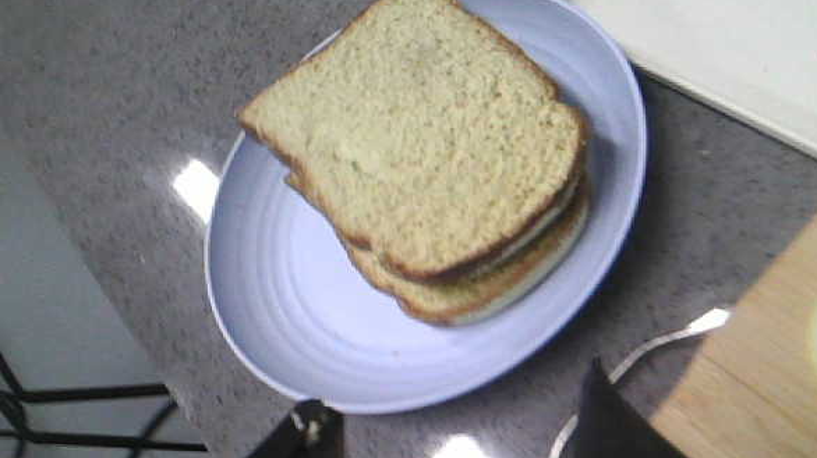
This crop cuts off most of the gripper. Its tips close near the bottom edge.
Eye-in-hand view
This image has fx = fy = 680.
tool tip to the bread seen at (428, 139) along axis:
184 mm.
tool tip to the wooden cutting board seen at (750, 412) along axis:
103 mm.
the bread seen at (428, 139) alignment move from the gripper axis:
Left 10 mm, up 17 mm.
required lateral move for the wooden cutting board seen at (750, 412):
Right.
